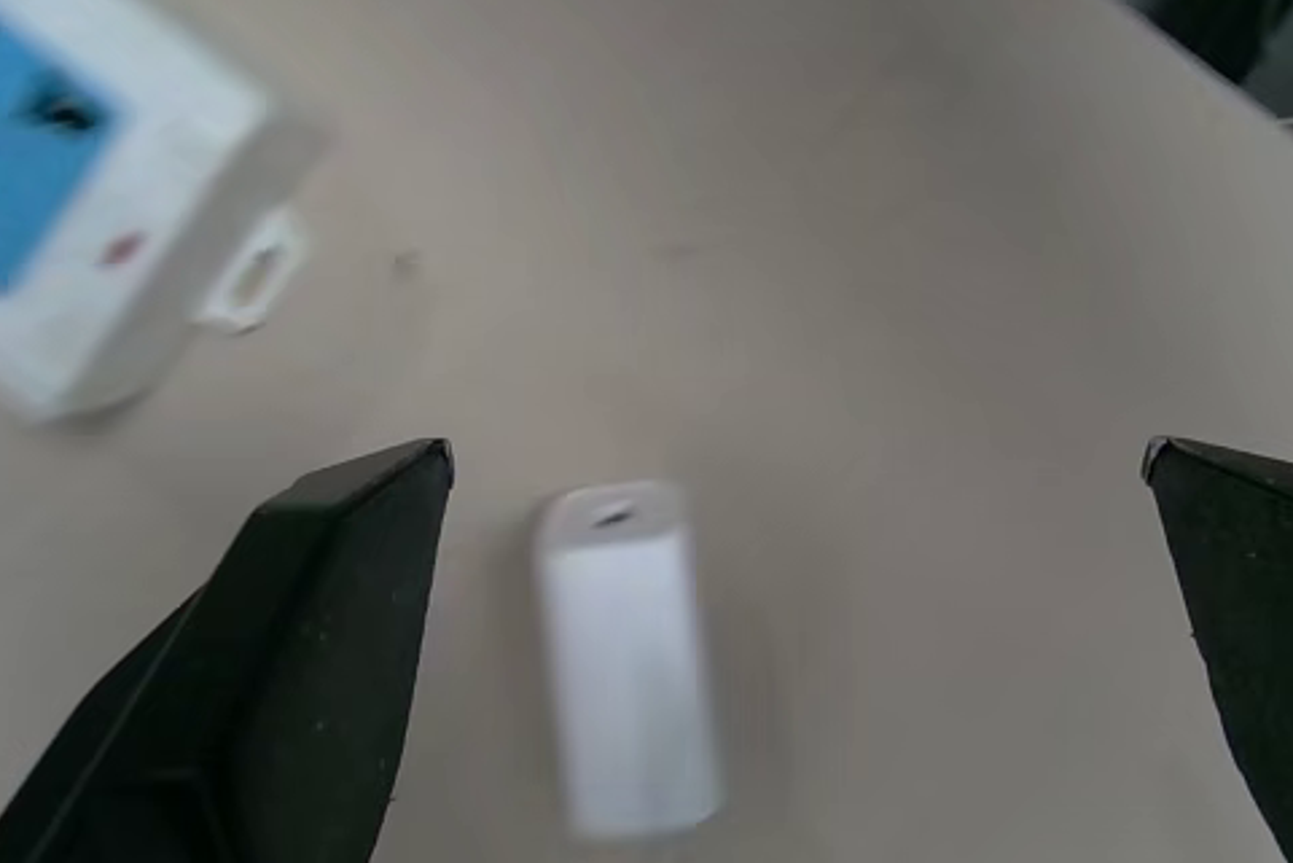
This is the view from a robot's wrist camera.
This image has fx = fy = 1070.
Report the longest visible dimension of the white charger at [627, 654]. Use centimetres. A rough figure will do. Write numbers in words.

six centimetres

How far is the white charger at [627, 654] from where the picture was taken, in centimetres? A rough figure will do. Write numbers in words.

seventeen centimetres

